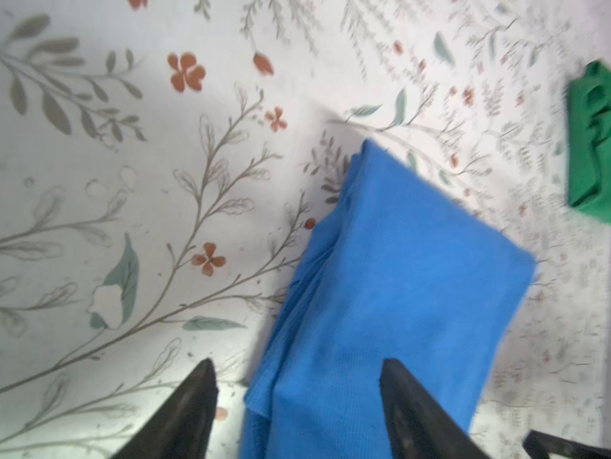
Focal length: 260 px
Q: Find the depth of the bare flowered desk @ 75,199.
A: about 96 mm
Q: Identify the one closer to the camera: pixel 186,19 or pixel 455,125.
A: pixel 186,19
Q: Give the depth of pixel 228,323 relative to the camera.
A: about 124 mm
